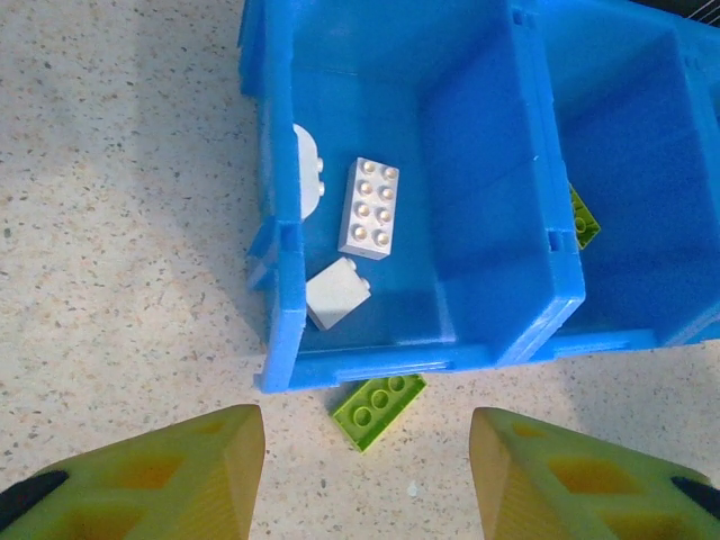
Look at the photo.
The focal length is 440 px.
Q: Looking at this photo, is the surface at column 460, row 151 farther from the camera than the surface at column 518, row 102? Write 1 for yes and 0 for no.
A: 1
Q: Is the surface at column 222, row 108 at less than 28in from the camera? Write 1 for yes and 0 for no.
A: 1
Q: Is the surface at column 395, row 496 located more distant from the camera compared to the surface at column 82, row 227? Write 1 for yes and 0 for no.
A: 1
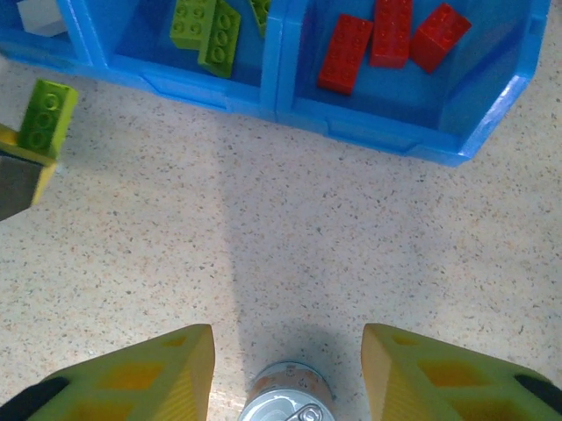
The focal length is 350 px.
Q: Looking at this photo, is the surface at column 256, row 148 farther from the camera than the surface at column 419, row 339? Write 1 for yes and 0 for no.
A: 1
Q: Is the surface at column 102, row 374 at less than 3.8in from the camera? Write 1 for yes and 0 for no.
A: 1
